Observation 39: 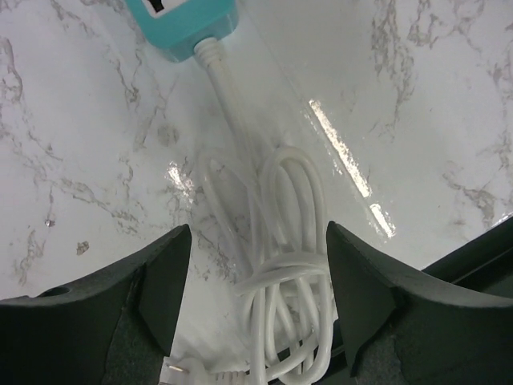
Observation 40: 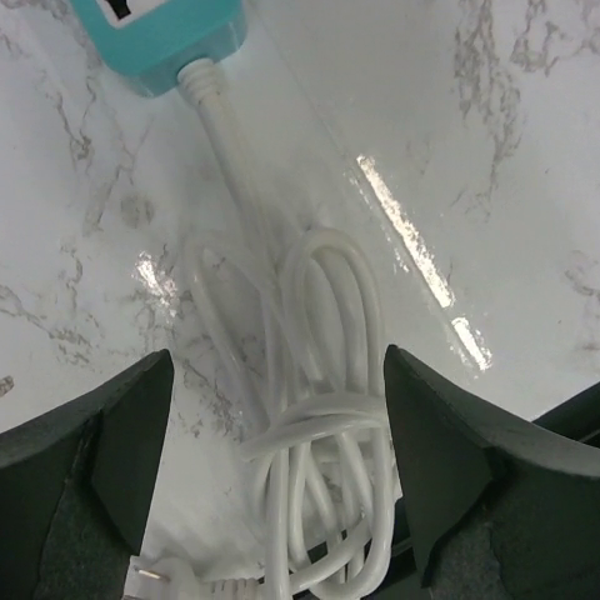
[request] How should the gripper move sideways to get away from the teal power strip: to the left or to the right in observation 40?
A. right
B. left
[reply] A
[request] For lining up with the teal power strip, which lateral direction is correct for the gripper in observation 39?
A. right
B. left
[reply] B
